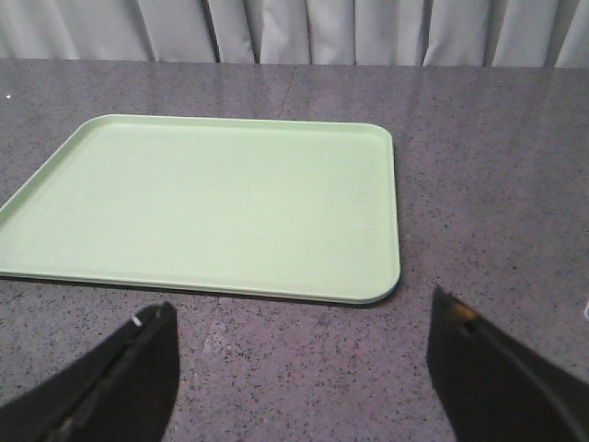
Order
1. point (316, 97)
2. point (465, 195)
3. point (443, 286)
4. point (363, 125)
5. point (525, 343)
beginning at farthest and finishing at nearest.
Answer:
1. point (316, 97)
2. point (363, 125)
3. point (465, 195)
4. point (443, 286)
5. point (525, 343)

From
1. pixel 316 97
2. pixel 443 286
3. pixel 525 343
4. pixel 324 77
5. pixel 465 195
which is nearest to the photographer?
pixel 525 343

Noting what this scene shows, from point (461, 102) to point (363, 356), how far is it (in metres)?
0.41

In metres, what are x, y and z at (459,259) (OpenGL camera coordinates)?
(0.142, -0.041, -0.384)

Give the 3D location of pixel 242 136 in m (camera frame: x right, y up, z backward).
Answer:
(-0.059, 0.088, -0.542)

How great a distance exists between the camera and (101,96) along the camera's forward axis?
25.86 inches

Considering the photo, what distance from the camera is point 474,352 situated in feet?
0.29

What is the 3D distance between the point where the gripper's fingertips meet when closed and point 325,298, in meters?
0.23

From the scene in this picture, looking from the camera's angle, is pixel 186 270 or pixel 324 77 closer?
pixel 186 270

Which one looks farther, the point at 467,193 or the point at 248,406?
the point at 467,193

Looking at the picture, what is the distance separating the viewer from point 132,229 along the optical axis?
421mm

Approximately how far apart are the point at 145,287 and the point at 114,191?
0.14m

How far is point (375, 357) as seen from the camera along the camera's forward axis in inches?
12.47

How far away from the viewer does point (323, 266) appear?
0.38 metres

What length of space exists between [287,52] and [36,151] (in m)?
0.39

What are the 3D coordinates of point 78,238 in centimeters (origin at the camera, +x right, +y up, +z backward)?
(-19.5, -2.5, -41.8)

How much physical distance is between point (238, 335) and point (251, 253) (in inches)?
3.15

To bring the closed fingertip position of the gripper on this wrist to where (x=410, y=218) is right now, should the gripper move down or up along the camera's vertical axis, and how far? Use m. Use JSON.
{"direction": "up", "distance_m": 0.024}

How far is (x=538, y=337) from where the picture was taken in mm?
324

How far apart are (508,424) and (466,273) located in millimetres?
313

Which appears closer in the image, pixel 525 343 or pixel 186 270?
pixel 525 343

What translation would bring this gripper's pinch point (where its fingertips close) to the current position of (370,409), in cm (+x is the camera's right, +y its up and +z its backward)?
(4.7, -9.4, -17.3)

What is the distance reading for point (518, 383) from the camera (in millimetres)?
75

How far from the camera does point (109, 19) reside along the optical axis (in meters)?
0.72

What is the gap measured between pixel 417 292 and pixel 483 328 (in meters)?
0.28

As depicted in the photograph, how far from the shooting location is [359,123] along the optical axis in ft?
1.76

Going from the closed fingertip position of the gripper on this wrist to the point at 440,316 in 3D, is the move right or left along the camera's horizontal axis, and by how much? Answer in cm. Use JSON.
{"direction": "right", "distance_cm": 3.2}
